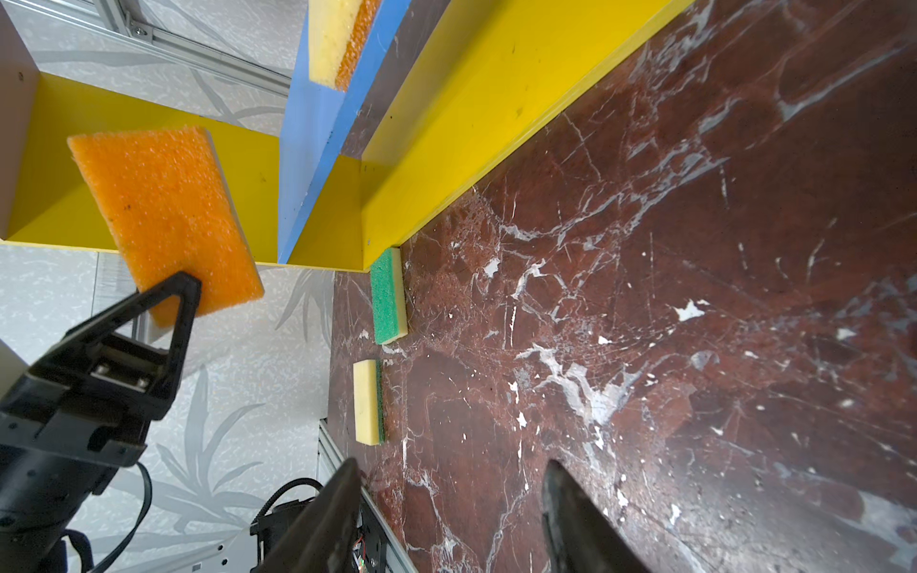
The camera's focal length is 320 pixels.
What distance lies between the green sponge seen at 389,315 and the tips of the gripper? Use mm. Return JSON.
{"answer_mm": 352}
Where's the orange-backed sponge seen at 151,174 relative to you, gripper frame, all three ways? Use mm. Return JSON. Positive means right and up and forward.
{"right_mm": -187, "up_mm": 57, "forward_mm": 156}
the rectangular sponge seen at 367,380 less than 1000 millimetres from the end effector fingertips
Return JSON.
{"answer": true}
